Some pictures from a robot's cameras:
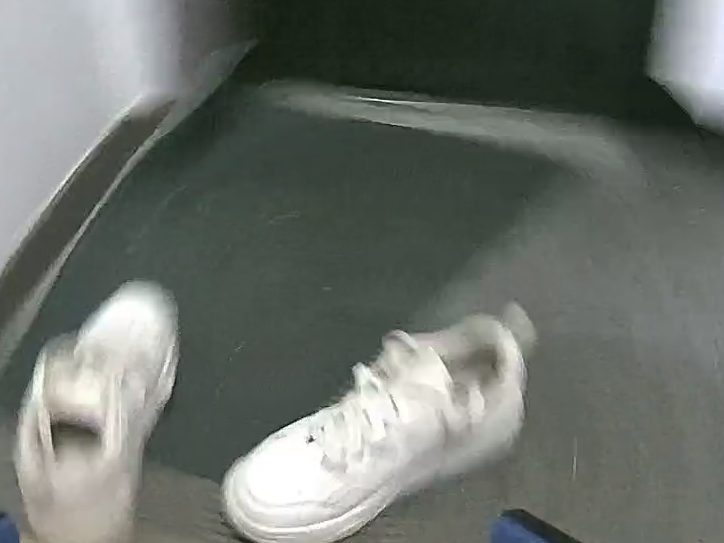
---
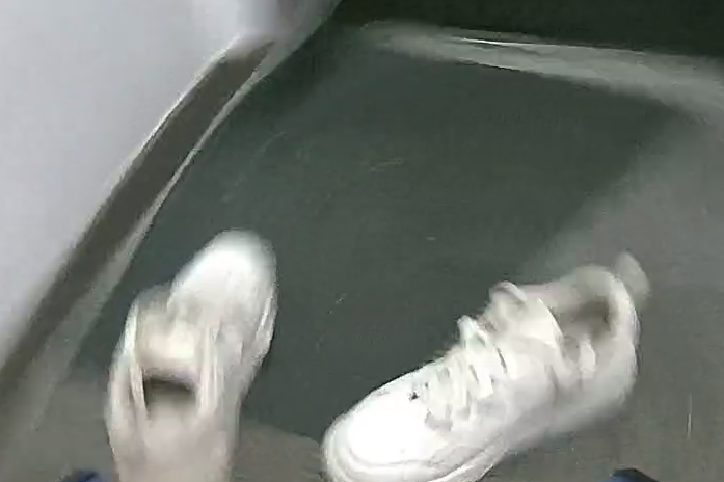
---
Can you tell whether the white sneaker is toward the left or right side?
left
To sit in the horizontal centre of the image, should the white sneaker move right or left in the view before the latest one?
right
